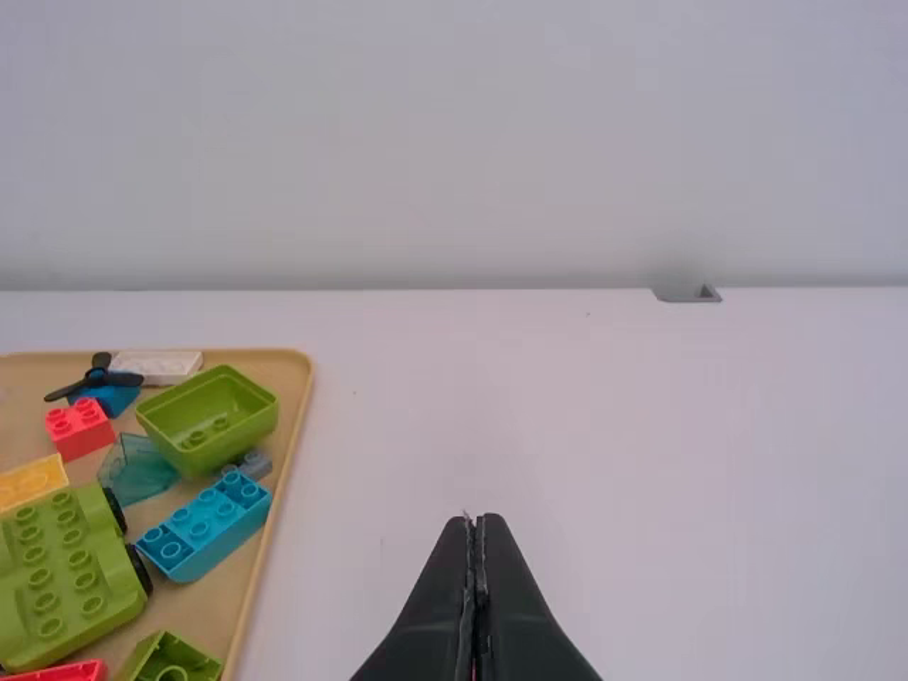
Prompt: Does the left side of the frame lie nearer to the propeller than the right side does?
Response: yes

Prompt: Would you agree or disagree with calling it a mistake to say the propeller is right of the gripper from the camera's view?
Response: agree

